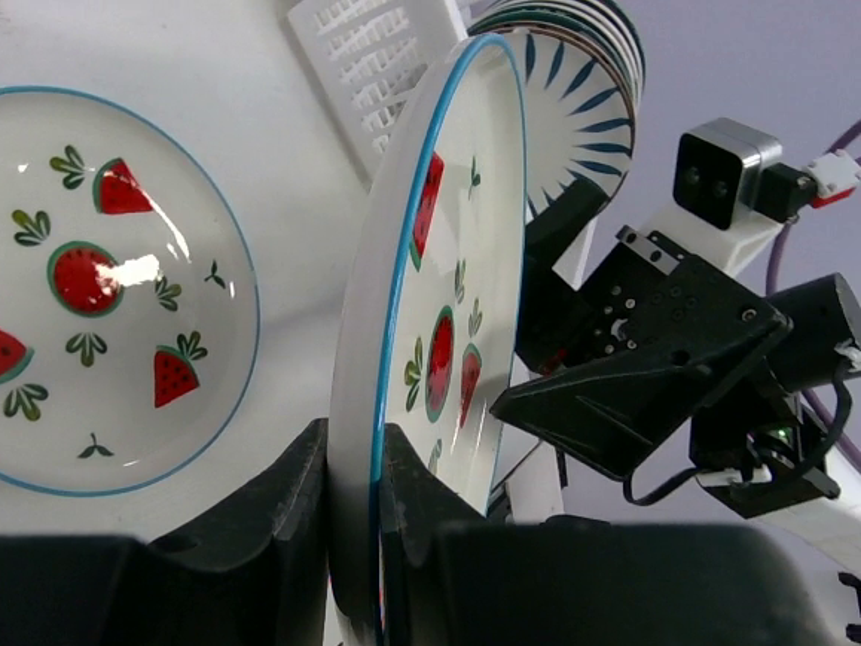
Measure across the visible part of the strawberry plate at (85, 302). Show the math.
Actual span ≈ 21.2 cm
Opposite edges: (84, 94), (84, 494)
Span in pixels = 494 - 94 = 400 px
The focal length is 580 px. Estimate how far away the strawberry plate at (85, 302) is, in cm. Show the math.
Depth = focal length * actual span / span in pixels = 580 * 21.2 / 400 = 30.7 cm
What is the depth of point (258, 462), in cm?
39.4
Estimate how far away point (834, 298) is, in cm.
28.5
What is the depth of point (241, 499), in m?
0.092
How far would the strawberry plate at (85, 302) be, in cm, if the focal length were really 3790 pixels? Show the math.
Depth = focal length * actual span / span in pixels = 3790 * 21.2 / 400 = 200.9 cm
